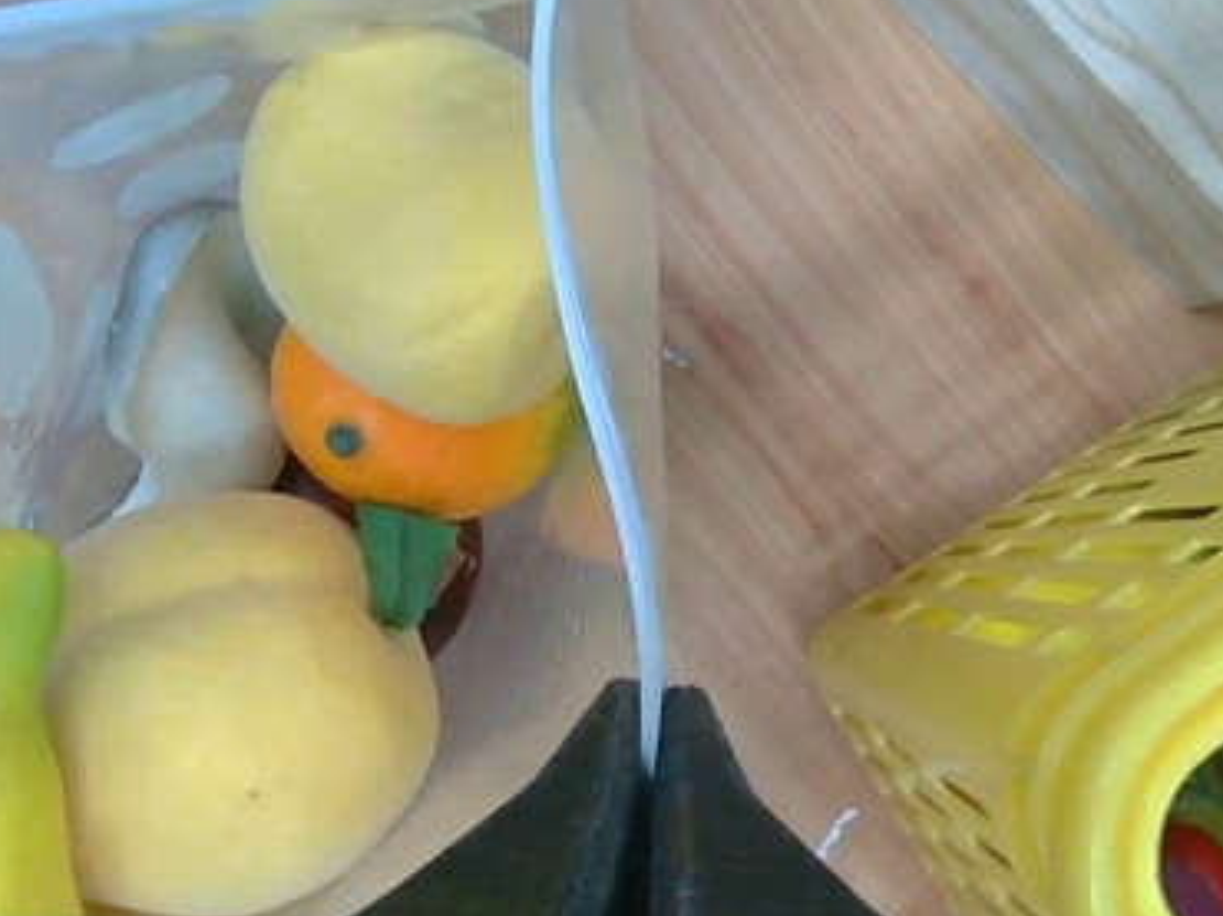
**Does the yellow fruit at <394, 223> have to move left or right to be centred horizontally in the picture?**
right

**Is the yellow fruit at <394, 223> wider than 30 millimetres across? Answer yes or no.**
yes

